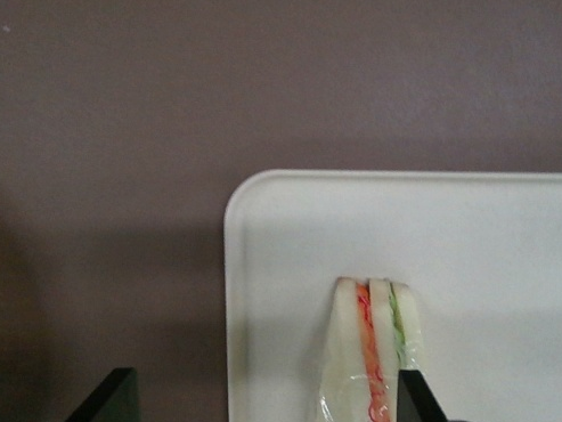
Quick one: depth of the sandwich at <363, 395>? Answer in cm. A rough figure will do. Answer: 23 centimetres.
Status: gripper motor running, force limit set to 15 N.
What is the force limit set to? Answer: 15 N
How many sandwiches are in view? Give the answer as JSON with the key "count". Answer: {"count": 1}
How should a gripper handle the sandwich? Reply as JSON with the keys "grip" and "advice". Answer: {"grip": "gentle", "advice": "Close slowly and lightly so the soft bread and filling aren't squashed."}
Check: pixel <145, 188> nearer than 20 centimetres to camera? Answer: Nope.
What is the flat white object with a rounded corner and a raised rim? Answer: A tray
